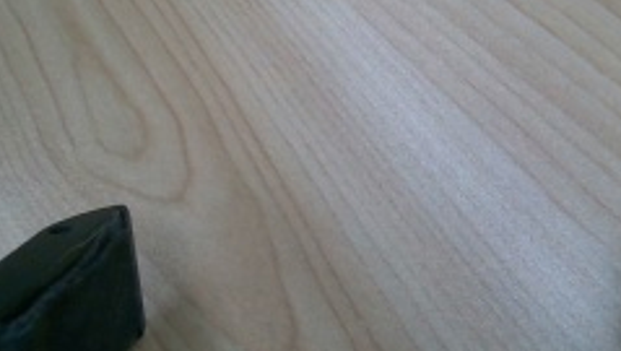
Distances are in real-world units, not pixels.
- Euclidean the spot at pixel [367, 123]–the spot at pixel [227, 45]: 3.6 centimeters
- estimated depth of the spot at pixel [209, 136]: 11.4 centimeters
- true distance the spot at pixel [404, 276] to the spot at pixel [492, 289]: 1.5 centimeters
